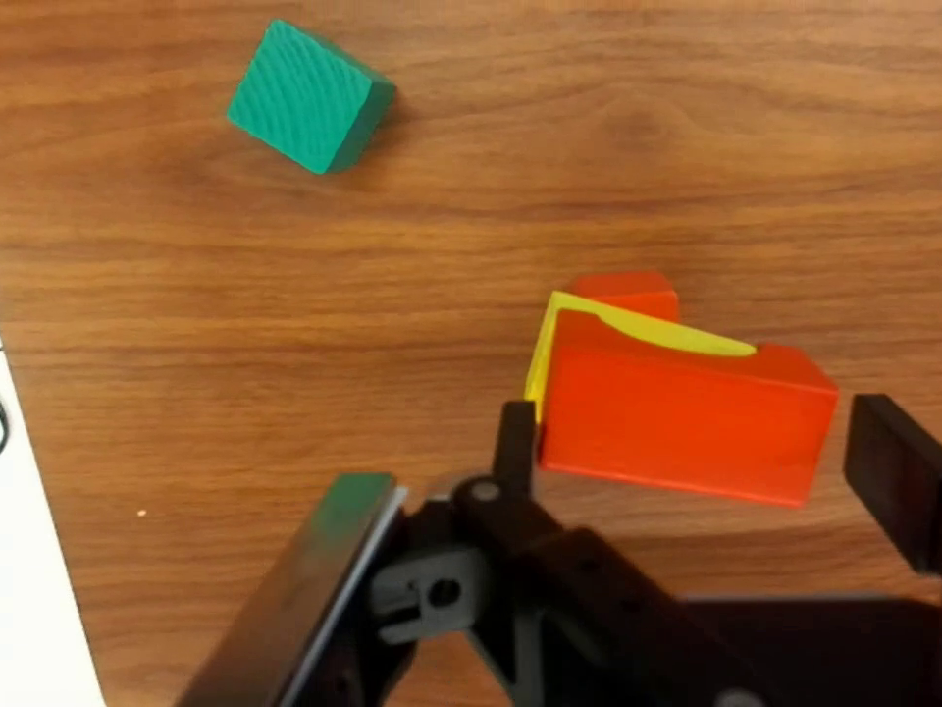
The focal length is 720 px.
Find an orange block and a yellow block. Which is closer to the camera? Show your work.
Orange block: pixel (671, 418), depth ≈ 15.0 cm
Yellow block: pixel (562, 302), depth ≈ 18.9 cm
Depths: 15.0 < 18.9
Closer: orange block
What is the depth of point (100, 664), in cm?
28.2
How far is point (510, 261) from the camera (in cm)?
23.0
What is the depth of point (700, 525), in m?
0.260
